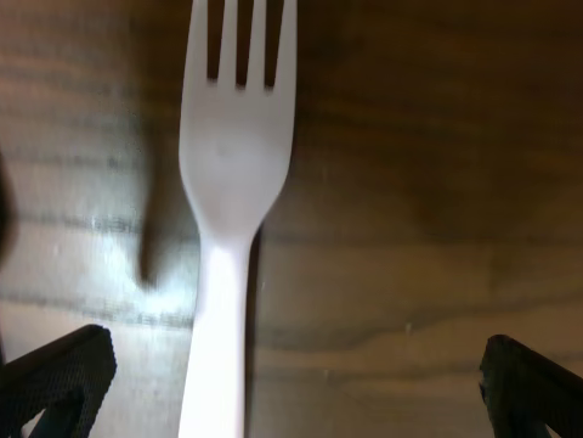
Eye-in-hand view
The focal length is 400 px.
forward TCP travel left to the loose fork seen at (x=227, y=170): 1.9 cm
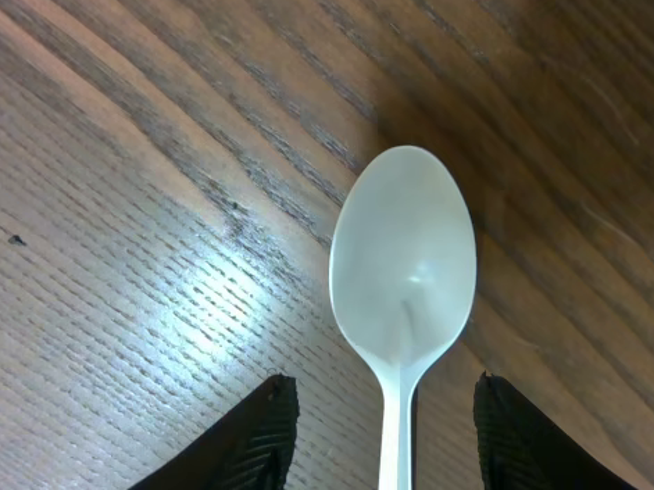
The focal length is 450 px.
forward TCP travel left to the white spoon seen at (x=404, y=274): 3.1 cm
